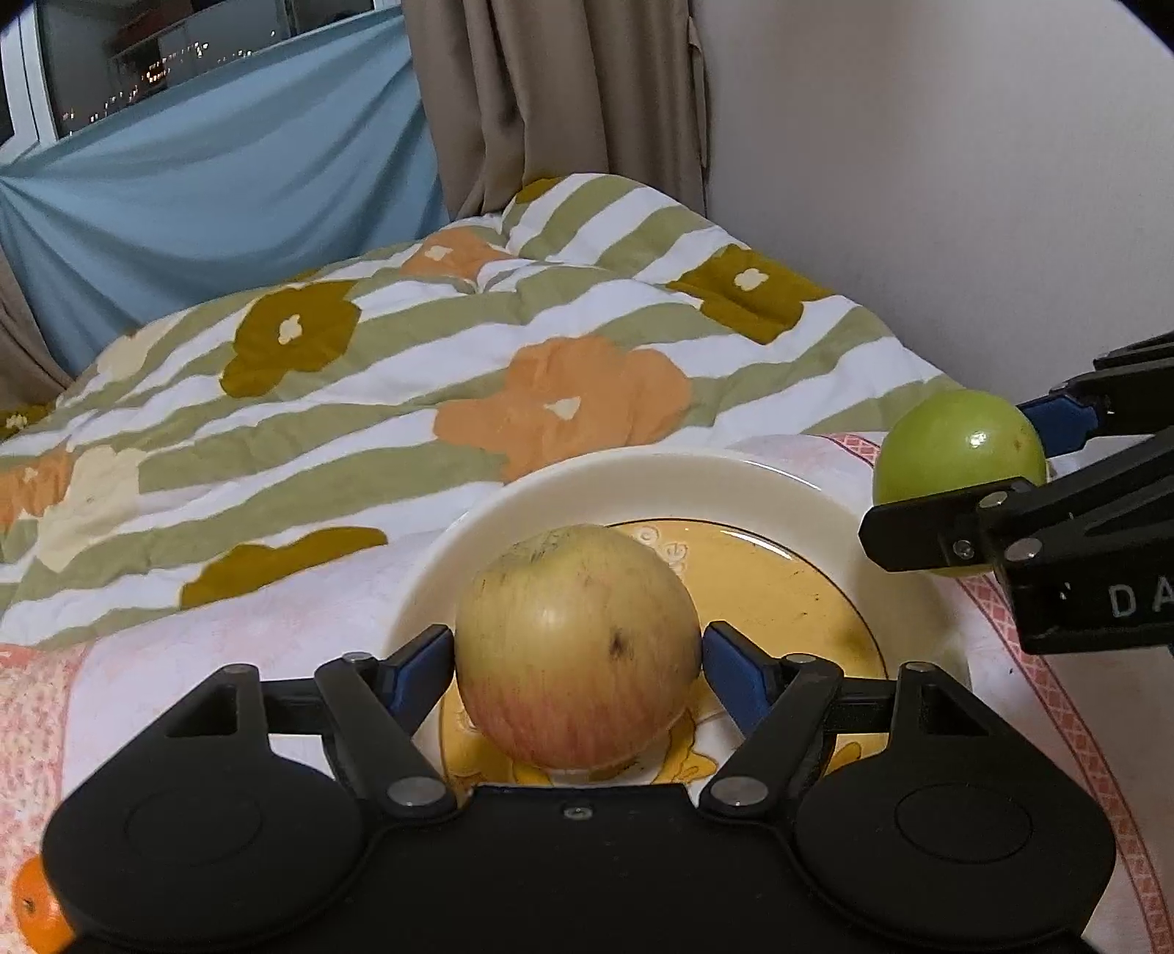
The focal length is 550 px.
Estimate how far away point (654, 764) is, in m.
0.17
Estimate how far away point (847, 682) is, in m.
0.10
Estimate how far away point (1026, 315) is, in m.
0.55
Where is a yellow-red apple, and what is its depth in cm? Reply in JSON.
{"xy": [578, 646], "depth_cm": 12.4}
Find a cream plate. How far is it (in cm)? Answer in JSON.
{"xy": [610, 478], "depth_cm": 22.5}
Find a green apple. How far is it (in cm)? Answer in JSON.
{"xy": [958, 459], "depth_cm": 11.4}
